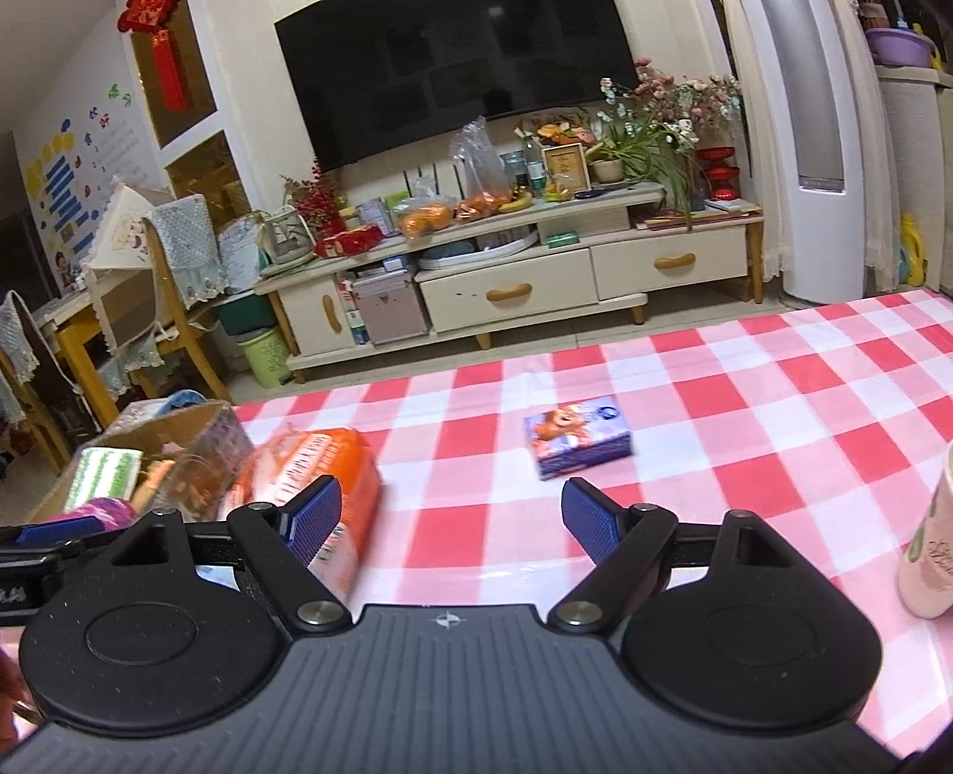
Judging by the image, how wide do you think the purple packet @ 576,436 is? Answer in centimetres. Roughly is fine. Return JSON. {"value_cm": 7}
